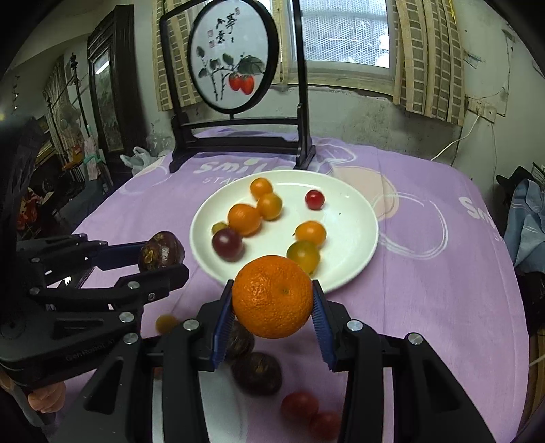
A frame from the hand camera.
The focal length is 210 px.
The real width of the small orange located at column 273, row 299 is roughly 40 millimetres.
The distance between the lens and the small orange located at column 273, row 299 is 93 millimetres.
